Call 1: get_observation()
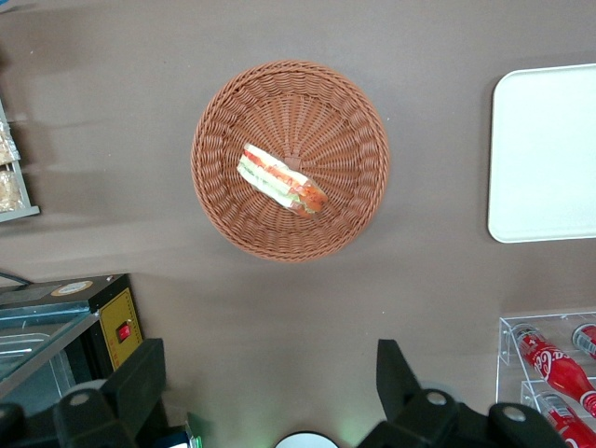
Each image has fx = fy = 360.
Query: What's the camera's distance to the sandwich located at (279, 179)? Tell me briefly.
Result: Depth: 19.0 inches.
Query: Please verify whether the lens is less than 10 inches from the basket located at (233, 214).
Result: No
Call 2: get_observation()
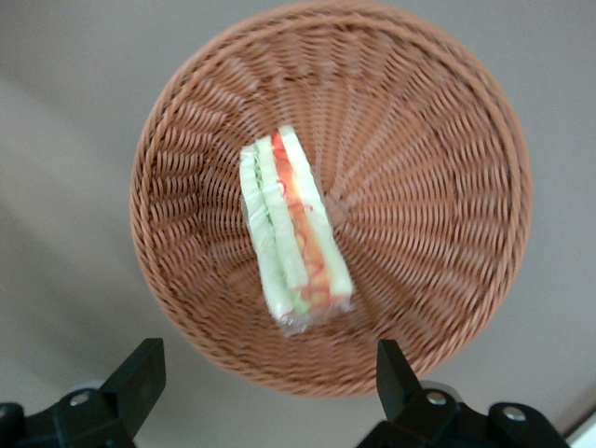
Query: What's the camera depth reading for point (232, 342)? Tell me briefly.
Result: About 11.8 inches from the camera.
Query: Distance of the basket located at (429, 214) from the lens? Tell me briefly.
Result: 11.8 inches from the camera.
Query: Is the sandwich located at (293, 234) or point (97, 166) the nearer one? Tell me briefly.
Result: The sandwich located at (293, 234).
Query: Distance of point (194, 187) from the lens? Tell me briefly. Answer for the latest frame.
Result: That's 12.1 inches.
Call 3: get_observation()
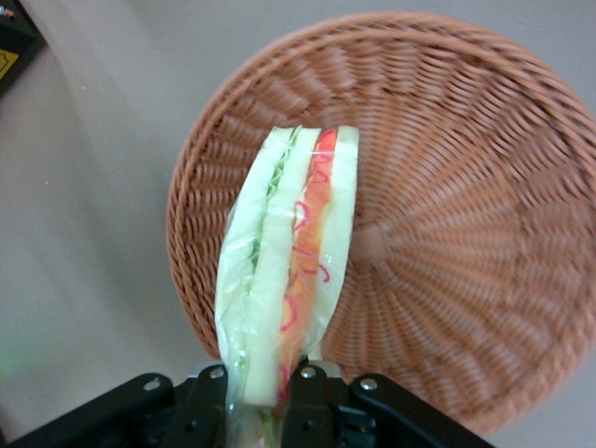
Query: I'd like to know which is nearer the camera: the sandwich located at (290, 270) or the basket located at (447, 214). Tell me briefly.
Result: The nearer one is the sandwich.
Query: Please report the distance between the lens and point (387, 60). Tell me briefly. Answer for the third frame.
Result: Around 9.2 inches.
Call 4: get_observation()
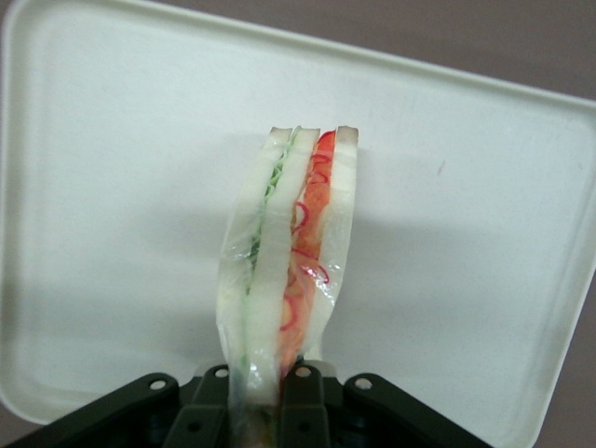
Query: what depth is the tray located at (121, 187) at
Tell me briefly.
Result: Estimated at 8.7 inches.
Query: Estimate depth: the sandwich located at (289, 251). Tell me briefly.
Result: Roughly 5.5 inches from the viewpoint.
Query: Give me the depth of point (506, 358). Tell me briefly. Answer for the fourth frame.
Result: I'd say 10.2 inches.
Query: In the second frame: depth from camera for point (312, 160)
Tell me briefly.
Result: The depth is 11.6 inches.
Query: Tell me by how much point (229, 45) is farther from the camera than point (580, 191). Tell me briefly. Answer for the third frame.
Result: Looks like 3.5 inches.
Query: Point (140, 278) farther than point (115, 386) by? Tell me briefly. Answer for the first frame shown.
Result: Looks like 20.9 inches.
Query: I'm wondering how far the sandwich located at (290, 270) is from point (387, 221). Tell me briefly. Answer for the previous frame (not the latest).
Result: 6.0 inches or so.
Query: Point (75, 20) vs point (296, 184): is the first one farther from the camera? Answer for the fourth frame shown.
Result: Yes
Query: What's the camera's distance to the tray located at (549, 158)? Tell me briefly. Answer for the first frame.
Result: It's about 22.1 inches away.
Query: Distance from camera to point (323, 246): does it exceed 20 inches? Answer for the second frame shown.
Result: No
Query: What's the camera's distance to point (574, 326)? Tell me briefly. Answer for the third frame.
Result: That's 8.5 inches.
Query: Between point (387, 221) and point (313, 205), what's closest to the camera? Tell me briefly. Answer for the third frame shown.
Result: Point (313, 205) sits closer.
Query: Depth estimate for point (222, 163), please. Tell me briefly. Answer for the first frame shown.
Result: Its depth is about 22.6 inches.
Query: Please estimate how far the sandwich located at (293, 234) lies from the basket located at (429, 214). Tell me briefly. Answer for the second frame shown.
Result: Approximately 5.5 inches.
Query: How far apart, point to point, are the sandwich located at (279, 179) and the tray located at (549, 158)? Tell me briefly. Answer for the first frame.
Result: Best guess: 16.8 inches.
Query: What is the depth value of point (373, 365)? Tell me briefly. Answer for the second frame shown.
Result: It's about 11.6 inches away.
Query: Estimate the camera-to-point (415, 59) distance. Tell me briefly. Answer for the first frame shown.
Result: Roughly 21.3 inches from the viewpoint.
